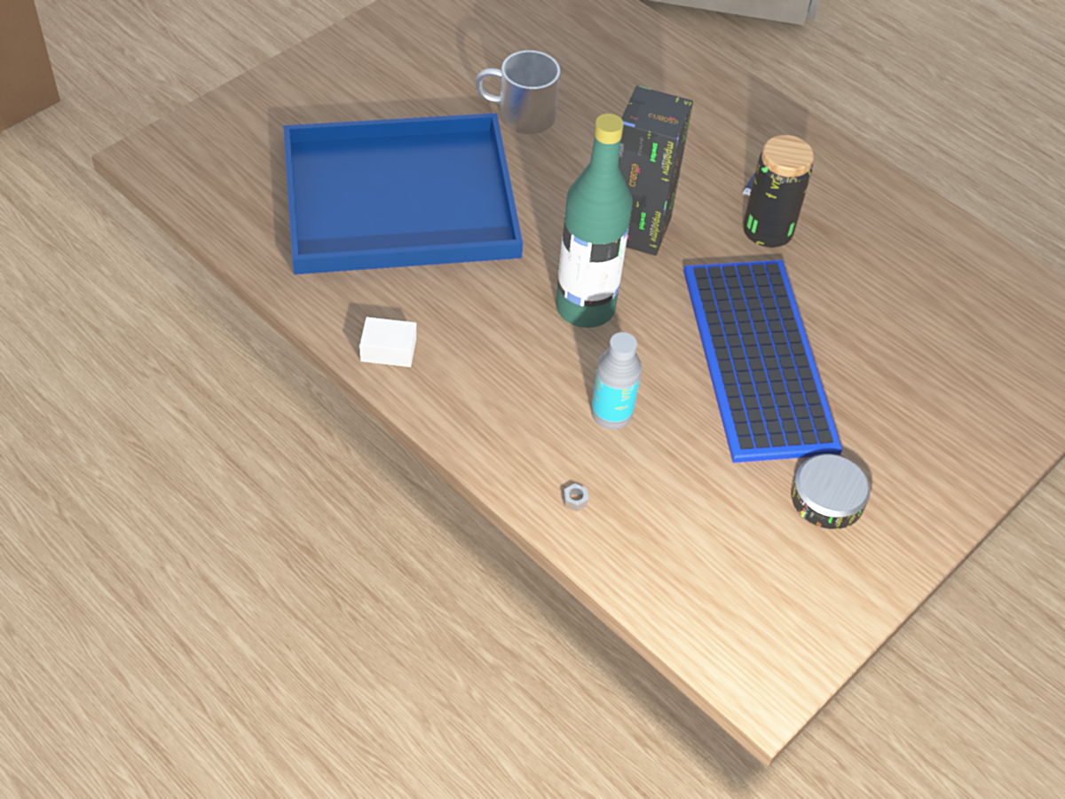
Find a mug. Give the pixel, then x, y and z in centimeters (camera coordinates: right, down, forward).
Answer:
(525,91), at (-0.9, -41.3, 192.8)

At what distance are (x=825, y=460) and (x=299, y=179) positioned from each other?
2.575 feet

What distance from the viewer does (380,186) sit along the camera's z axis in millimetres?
1904

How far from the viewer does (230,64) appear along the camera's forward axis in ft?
9.85

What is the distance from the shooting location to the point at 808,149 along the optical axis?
1.79 m

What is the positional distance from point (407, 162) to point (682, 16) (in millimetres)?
1448

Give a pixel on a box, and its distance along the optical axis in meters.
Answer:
(652, 162), 1.740 meters

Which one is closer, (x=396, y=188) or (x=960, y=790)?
(x=396, y=188)

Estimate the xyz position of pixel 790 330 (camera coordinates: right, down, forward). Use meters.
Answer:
(0.319, -0.085, 1.775)

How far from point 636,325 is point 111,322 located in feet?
3.86

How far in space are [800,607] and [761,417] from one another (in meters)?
0.24

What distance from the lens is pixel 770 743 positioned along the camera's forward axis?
1.46 meters

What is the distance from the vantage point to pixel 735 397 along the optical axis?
170.9 centimetres

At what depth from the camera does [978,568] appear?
92.67 inches

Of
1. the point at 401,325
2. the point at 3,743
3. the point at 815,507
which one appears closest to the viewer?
the point at 815,507

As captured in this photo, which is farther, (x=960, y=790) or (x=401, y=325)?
(x=960, y=790)

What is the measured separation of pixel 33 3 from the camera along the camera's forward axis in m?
2.71

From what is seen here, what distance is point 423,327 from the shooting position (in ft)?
5.79

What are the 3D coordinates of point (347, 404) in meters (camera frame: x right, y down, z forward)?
(-0.320, 0.008, 2.484)
